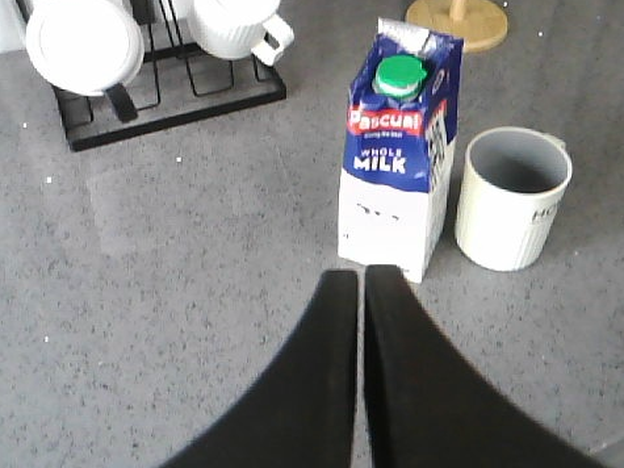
(1) Rotate the picture 90 degrees anticlockwise: which edge, bottom or top, is the cup now closer to?
Solution: Top.
(2) Where would you grab the cup, its right or left side, to pull it out toward the nearest side edge of the image?
Solution: Right.
(3) Nudging the black rack located at (184, 84) so it sits further from the image's vertical centre line means moving it which way, right or left?
Solution: Left.
